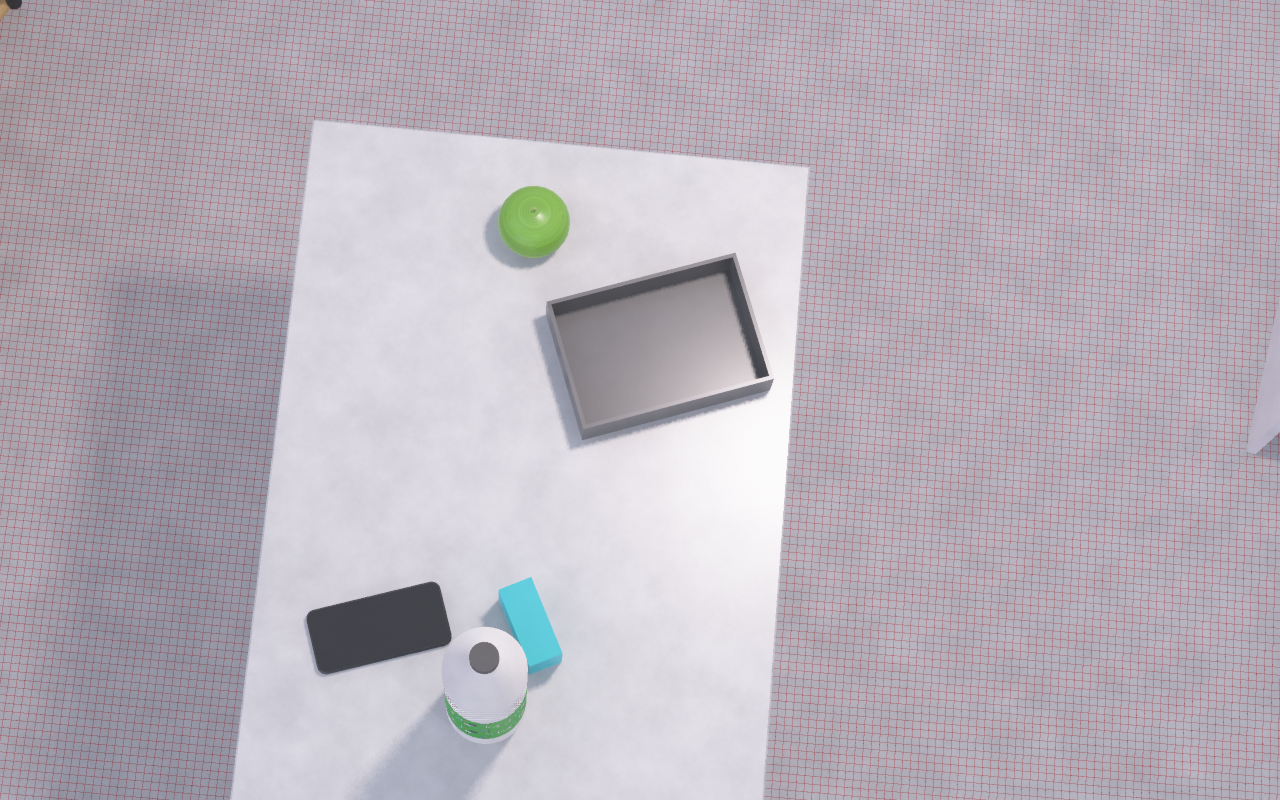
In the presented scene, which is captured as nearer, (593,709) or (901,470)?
(593,709)

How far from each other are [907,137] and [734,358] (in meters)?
0.900

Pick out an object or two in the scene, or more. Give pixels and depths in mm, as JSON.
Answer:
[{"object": "bottle", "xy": [485, 684], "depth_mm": 2817}, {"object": "block", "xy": [530, 624], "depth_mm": 3054}]

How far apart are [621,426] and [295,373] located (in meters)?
0.373

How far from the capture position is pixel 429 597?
122.28 inches

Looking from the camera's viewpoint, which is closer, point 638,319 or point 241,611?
point 638,319

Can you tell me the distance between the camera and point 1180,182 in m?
3.993

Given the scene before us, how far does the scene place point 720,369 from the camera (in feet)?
10.478

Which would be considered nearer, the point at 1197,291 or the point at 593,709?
the point at 593,709

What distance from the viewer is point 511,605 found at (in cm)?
305.9

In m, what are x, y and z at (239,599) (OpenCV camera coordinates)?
(-0.538, 0.268, 3.778)

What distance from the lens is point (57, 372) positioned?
12.618ft

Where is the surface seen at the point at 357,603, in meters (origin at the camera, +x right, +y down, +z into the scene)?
(-0.311, 0.224, 3.100)

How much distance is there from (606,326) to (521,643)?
390mm

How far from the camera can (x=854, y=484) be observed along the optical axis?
385.8cm

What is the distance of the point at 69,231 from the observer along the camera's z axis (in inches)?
153.46

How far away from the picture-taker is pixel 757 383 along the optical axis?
314.4 cm

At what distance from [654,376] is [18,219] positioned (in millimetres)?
1152
